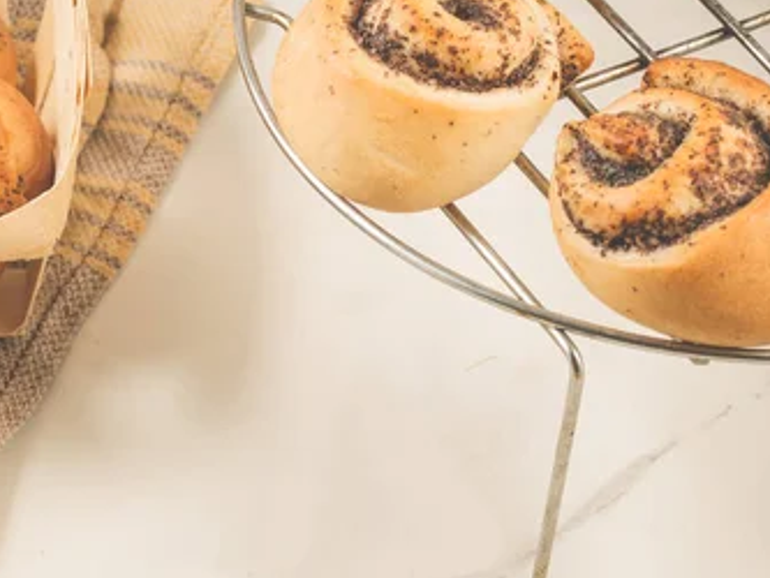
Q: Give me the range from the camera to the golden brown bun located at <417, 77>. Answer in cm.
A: 64.1 centimeters.
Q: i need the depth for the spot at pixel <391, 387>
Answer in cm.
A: 76.0 centimeters.
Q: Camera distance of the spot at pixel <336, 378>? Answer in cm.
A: 76.3 centimeters.
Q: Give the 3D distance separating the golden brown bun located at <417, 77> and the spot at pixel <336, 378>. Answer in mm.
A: 144 millimeters.
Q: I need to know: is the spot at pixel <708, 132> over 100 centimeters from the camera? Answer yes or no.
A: No.
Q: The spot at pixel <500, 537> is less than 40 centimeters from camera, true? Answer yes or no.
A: No.
